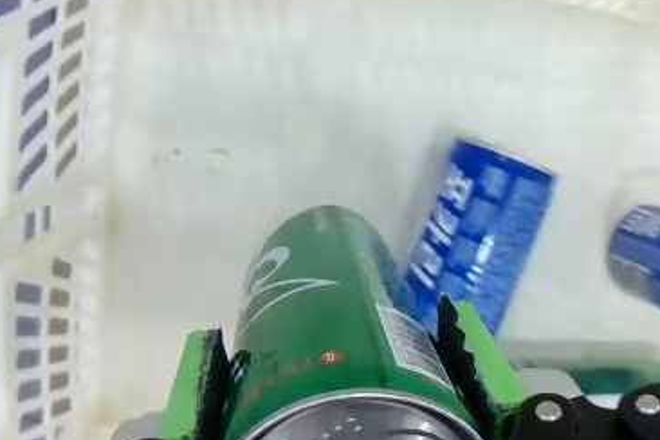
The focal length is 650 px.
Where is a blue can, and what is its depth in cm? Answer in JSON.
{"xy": [475, 247], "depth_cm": 26.9}
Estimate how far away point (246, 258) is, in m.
0.317
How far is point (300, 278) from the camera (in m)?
0.150
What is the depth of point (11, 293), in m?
0.193
